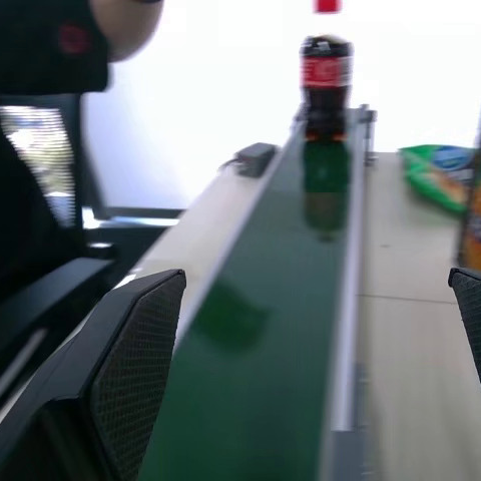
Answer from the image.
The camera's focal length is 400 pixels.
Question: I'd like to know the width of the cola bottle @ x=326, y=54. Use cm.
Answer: roughly 5.7 centimetres

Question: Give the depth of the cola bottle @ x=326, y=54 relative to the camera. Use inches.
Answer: roughly 18.6 inches

